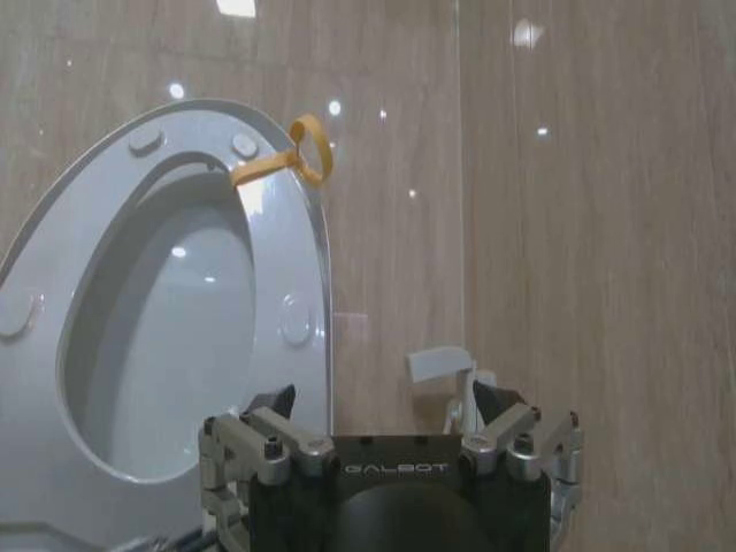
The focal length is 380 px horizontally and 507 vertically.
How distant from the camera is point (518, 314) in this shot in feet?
1.903

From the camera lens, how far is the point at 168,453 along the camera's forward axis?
43.4 cm

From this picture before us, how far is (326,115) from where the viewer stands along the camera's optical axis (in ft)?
2.776

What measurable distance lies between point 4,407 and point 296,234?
0.316m

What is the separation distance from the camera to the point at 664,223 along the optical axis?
0.330 m

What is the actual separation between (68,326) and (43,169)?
516 mm

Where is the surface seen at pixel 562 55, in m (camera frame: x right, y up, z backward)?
(0.255, 0.228, -0.494)

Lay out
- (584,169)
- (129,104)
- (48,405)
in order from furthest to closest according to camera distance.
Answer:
(129,104), (584,169), (48,405)

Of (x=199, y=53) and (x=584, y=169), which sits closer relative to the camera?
(x=584, y=169)

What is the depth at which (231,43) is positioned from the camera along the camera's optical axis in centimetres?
84.4

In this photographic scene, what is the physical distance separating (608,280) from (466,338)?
15.63 inches

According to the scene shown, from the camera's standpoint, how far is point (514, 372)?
1.917 ft

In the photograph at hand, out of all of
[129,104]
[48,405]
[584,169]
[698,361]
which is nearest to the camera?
[698,361]

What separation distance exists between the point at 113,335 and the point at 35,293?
0.082 metres

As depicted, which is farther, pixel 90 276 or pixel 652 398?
pixel 90 276

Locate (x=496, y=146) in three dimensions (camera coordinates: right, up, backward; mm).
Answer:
(230, 190, -689)

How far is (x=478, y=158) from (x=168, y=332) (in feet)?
2.002

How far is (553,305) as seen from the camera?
0.489 meters

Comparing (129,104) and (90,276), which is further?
(129,104)

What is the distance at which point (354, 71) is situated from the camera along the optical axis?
872 mm

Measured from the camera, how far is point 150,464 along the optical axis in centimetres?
42.6

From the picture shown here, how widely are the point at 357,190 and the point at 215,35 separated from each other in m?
0.421

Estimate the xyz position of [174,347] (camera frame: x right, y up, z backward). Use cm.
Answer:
(-25.6, -6.3, -47.9)
